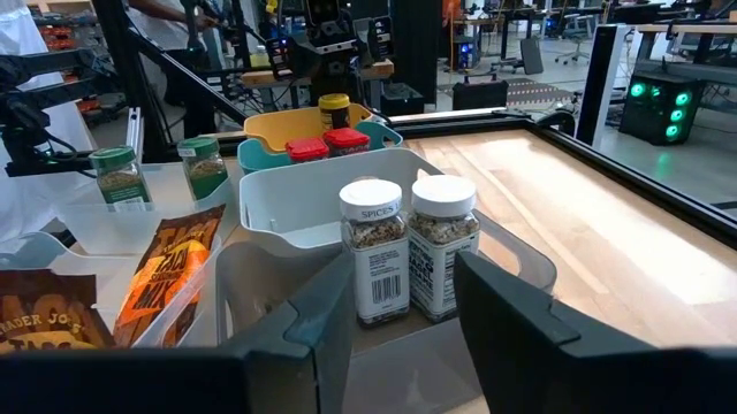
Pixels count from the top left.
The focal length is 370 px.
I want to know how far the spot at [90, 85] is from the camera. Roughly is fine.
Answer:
944 millimetres
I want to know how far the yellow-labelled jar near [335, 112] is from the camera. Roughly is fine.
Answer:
589 millimetres
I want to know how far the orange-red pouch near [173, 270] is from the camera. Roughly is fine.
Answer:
283 millimetres
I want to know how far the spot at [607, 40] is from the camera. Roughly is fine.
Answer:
2248 millimetres
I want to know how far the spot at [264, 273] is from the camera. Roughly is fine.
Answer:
306 millimetres
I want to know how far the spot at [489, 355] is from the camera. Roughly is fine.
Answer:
82 millimetres
